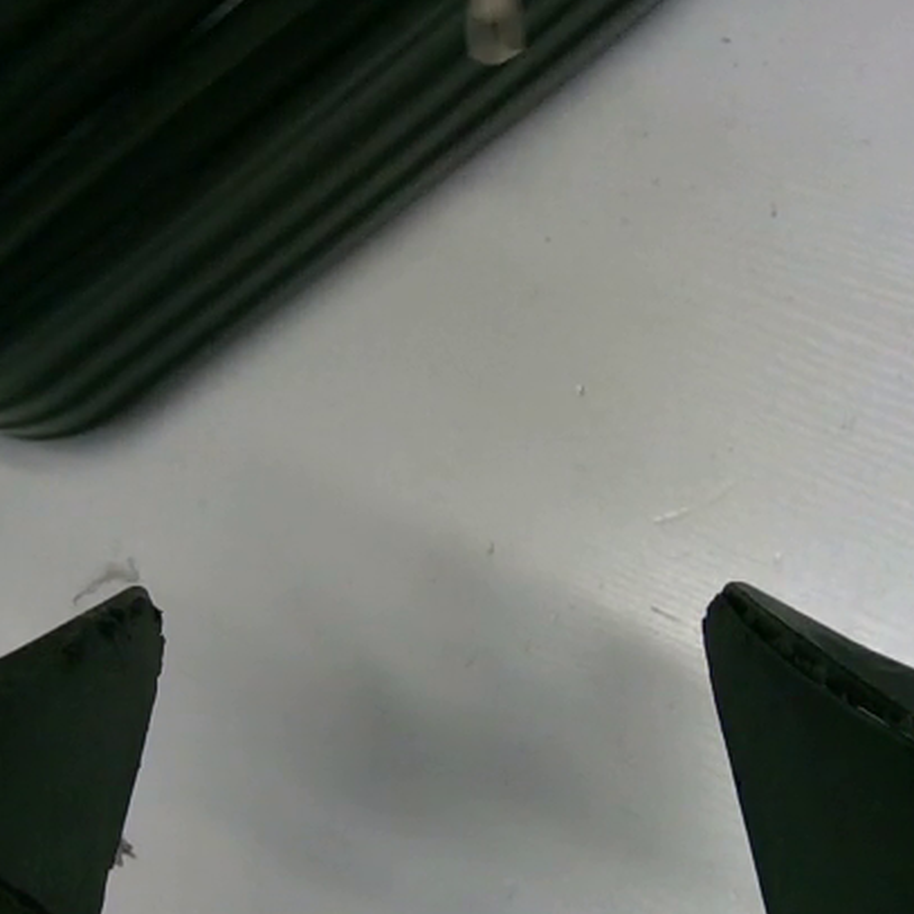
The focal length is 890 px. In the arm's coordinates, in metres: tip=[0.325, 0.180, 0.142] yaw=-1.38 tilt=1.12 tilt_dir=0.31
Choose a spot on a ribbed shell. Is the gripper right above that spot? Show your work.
Ribbed shell: at (46, 149)
Where the gripper would land: (520, 651)
Offset right in the picture ~ -0.092 m
Offset up in the picture ~ 0.114 m
Picture right, in the arm's axes = (cos(yaw), sin(yaw)) = (cos(-1.38), sin(-1.38)) = (0.190, -0.982)
Picture up, in the arm's axes = (-sin(yaw), cos(yaw)) = (0.982, 0.190)
Move = offset right * picture right + offset up * picture up = -0.092 * (0.190, -0.982) + 0.114 * (0.982, 0.190) = (0.094, 0.112) m
Goal = tip + move = (0.325, 0.180) + (0.094, 0.112) = (0.419, 0.292) m
Distance to move = sqrt(0.094**2 + 0.112**2) = 0.146 m
Lined up (within 0.02 m)? 0.146 >= 0.02, so no
